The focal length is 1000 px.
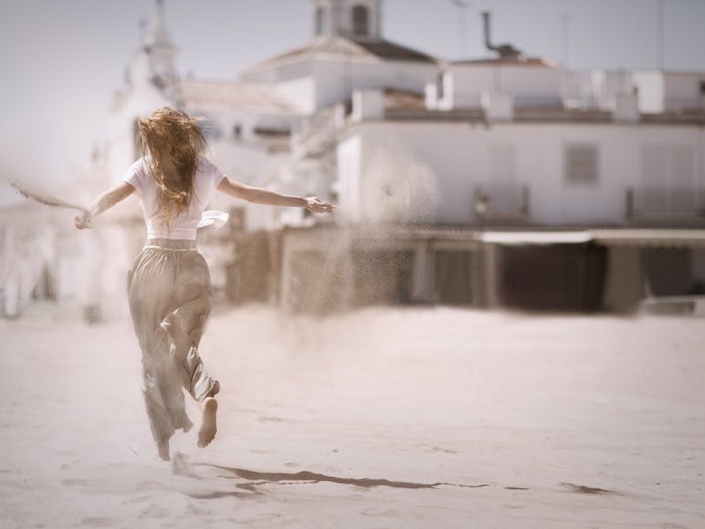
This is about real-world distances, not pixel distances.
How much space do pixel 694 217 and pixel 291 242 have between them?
43.8ft

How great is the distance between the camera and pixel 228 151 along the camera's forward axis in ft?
160

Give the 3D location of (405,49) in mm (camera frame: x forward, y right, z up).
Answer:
(61578, 3258, 13258)

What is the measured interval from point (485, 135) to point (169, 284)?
27.6 m

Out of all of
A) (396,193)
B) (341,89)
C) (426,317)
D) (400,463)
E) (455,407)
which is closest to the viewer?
(400,463)

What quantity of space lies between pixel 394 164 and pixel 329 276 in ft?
18.1

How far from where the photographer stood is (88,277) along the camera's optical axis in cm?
3936

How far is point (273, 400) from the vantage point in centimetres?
953

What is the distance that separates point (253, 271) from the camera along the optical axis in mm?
32236

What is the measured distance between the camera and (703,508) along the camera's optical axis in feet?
16.6

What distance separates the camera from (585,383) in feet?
37.7

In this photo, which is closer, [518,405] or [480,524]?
[480,524]

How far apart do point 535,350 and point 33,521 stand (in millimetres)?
13046

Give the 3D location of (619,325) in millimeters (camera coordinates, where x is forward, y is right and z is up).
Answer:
(22559, 6024, -1386)

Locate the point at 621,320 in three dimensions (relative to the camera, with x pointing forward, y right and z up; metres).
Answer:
(24.83, 6.67, -1.39)

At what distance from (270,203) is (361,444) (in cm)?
204

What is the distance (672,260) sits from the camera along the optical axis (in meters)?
30.7

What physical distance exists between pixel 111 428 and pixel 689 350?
36.4 ft

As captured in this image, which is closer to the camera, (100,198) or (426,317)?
(100,198)

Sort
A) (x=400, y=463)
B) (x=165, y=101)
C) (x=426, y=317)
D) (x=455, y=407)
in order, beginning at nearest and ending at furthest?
(x=400, y=463) → (x=455, y=407) → (x=426, y=317) → (x=165, y=101)

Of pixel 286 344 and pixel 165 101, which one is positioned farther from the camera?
pixel 165 101

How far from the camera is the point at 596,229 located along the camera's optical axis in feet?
103

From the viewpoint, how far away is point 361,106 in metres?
31.7
